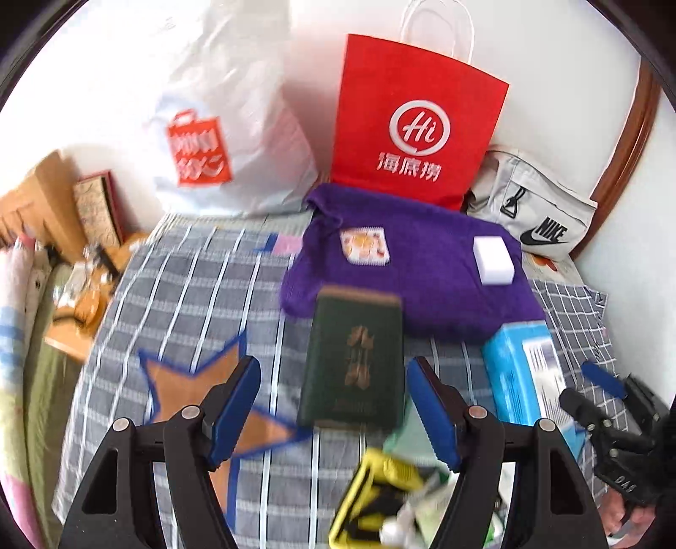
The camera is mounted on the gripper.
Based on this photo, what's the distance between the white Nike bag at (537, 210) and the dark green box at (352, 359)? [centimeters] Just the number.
43.0
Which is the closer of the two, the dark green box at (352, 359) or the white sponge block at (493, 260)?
dark green box
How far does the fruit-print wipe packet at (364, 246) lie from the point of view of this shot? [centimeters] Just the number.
34.1
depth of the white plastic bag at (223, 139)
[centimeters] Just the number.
22.7
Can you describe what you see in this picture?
Two black grippers with blue pads reach over a checked cloth holding various packages and a spread of fabric, with several bags lined up along a white wall behind.
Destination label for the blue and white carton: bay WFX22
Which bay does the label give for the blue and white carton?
The label gives bay WFX22.
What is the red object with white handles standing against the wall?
It is a red paper shopping bag with a white logo on it.
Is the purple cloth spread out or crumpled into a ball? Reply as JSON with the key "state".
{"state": "spread out"}
